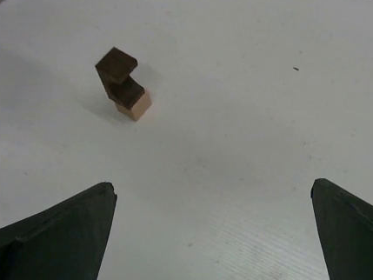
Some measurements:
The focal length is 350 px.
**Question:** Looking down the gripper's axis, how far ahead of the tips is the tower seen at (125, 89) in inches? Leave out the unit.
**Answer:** 7.8

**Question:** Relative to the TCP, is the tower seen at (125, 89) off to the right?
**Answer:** nope

